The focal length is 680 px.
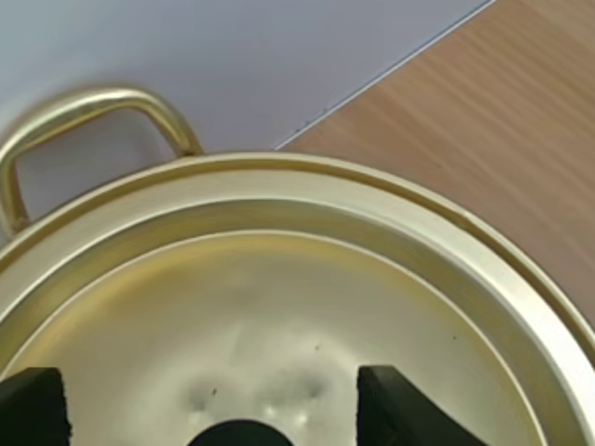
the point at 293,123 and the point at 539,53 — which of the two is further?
the point at 539,53

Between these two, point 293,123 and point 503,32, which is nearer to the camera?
point 293,123

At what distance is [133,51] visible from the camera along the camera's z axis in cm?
17.2

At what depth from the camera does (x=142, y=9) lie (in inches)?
6.40

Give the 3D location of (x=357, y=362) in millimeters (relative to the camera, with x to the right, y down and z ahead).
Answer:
(14, 32, 157)

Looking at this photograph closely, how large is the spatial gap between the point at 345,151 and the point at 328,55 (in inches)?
1.66

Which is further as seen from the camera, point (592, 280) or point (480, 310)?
point (592, 280)

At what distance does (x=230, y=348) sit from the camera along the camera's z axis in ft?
0.516

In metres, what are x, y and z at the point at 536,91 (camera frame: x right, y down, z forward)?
(0.098, -0.054, 0.280)

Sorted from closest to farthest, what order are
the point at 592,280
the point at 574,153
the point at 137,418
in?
the point at 137,418
the point at 592,280
the point at 574,153

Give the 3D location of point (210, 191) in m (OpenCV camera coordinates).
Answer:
(-0.021, -0.008, 0.167)

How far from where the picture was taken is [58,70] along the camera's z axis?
15.9 cm

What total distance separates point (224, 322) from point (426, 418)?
2.90 inches

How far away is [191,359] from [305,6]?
114 millimetres

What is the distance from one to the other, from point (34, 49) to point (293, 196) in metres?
0.068

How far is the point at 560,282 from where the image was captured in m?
0.242

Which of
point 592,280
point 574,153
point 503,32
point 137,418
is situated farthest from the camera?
point 503,32

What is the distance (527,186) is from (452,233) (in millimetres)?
105

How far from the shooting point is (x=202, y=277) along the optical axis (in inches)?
6.43

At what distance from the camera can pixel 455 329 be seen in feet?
0.531

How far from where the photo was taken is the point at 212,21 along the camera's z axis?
0.602ft

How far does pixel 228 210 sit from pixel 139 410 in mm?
51

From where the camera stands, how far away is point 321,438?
0.148 metres
